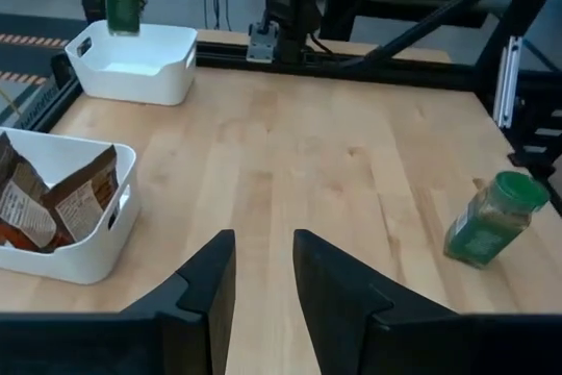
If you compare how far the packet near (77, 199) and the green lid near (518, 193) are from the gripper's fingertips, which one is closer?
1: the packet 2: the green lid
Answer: 1
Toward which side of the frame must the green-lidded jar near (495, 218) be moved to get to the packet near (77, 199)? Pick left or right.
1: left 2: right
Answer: 1
